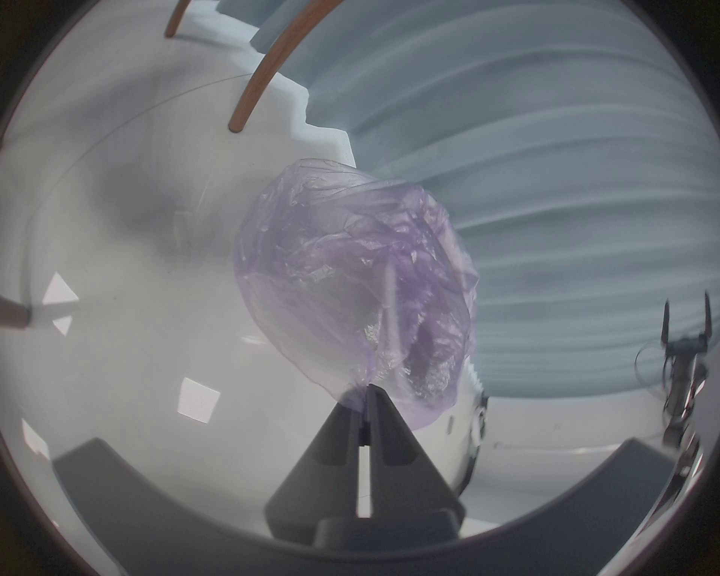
Which is further off, pixel (471, 400) or pixel (509, 375)?
Answer:
Pixel (471, 400).
Work out how much farther pixel (468, 234) lies from the camera than pixel (270, 433) does. Measure in centimetres.
Answer:
28.7 centimeters.
Which sits further from the lens, pixel (186, 300) or pixel (393, 135)?
Answer:
Pixel (393, 135).
Roughly how far is pixel (270, 433) from pixel (393, 135) in the actual scene in centimetres?
Answer:
64.5 centimeters.
What's the distance from my viewpoint to pixel (473, 145) in centimetres?
Answer:
31.3 centimeters.
Report the point-to-point distance between pixel (186, 300) and pixel (509, 375). Measure in centimetres.
Answer:
189.5 centimeters.
